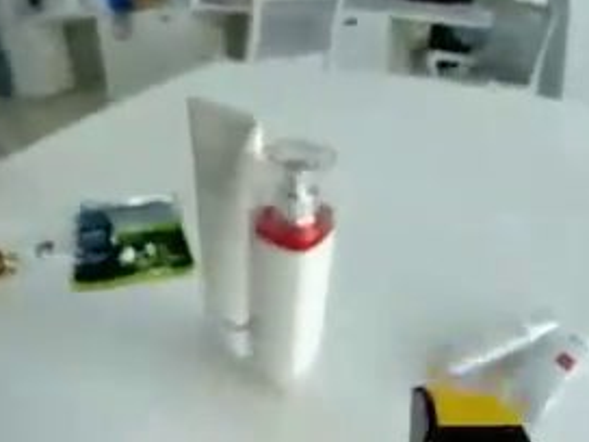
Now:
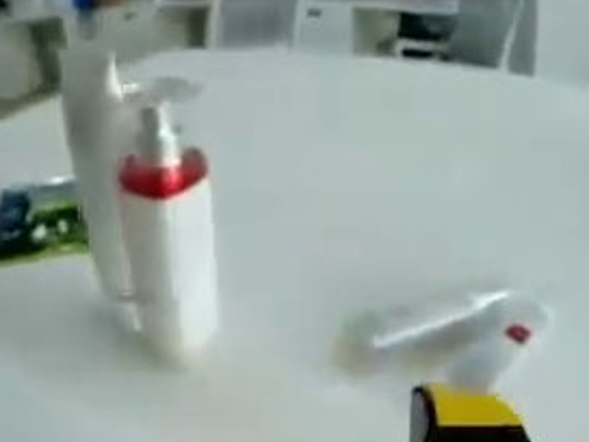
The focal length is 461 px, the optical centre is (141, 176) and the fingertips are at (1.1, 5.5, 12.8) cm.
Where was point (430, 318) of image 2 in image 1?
[493, 347]
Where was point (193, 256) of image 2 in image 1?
[314, 297]
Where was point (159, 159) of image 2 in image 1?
[297, 216]
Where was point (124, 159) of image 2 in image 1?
[261, 211]
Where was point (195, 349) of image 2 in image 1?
[299, 376]
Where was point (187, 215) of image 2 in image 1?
[316, 264]
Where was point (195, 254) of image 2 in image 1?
[316, 295]
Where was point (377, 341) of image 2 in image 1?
[453, 368]
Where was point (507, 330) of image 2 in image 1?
[557, 358]
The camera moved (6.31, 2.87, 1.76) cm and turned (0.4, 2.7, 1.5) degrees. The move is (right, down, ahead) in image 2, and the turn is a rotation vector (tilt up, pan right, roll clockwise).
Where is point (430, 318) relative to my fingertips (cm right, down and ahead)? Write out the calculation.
In image 1: (493, 347)
Lens distortion: too large to triangulate
Depth by eye ≈ 22.2 cm
Right of the camera ≈ 16.9 cm
Down from the camera ≈ 8.3 cm
From the fingertips = (right, down, depth) - fingertips = (16.9, 8.3, 22.2) - (1.1, 5.5, 12.8) = (15.8, 2.8, 9.4) cm
Between the fingers? no
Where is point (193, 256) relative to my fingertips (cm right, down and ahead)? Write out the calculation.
In image 1: (314, 297)
Lens distortion: too large to triangulate
Depth by eye ≈ 23.5 cm
Right of the camera = (x - centre x) · depth / focal length = (193 - 141) · 23.5 / 461 = 2.7 cm
Down from the camera = (y - centre y) · depth / focal length = (256 - 176) · 23.5 / 461 = 4.1 cm
From the fingertips = (right, down, depth) - fingertips = (2.7, 4.1, 23.5) - (1.1, 5.5, 12.8) = (1.6, -1.4, 10.7) cm
Between the fingers? no
